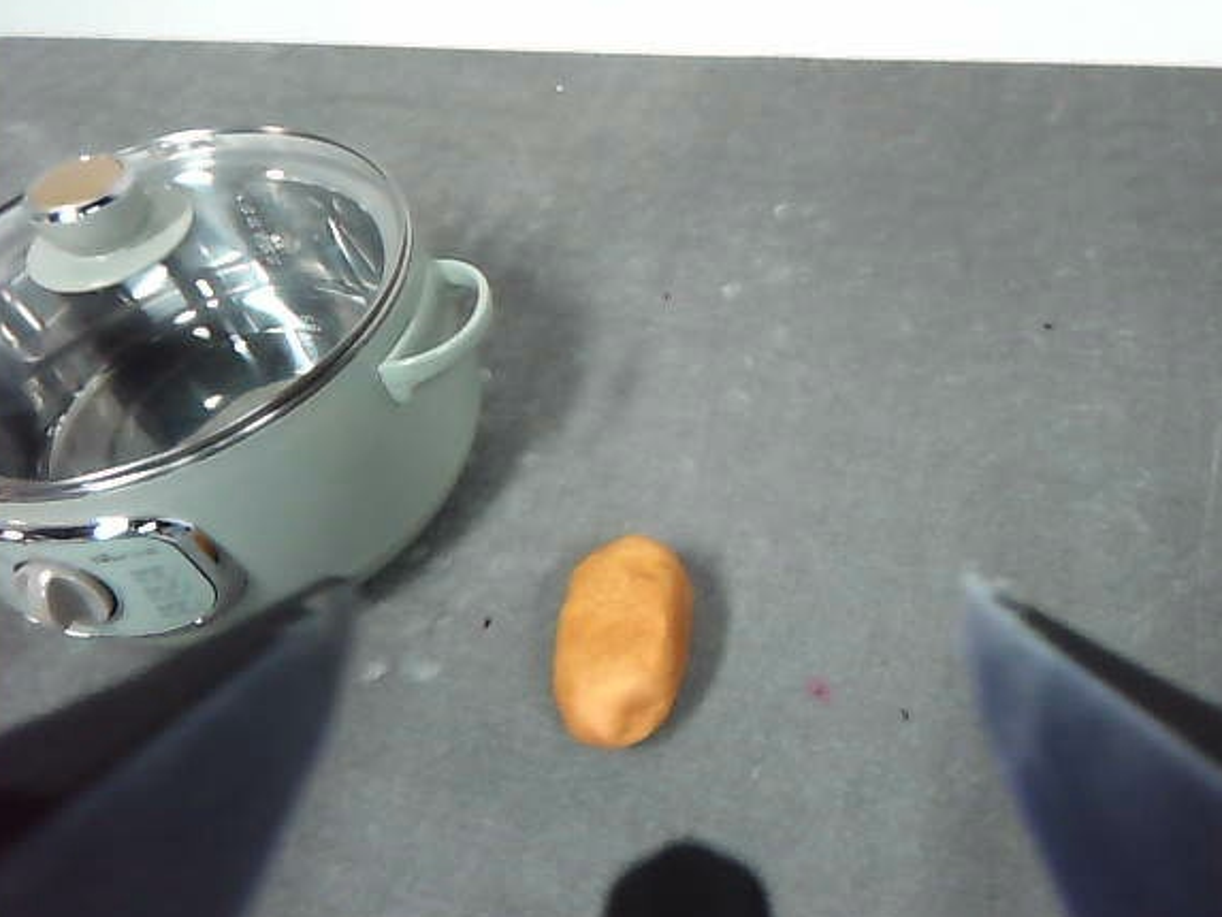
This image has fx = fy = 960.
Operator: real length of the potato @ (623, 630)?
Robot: Estimated 8.7 centimetres.
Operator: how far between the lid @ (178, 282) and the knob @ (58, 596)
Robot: Around 18.9 centimetres.
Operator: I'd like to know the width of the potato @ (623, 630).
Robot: I'd put it at 5.5 centimetres.
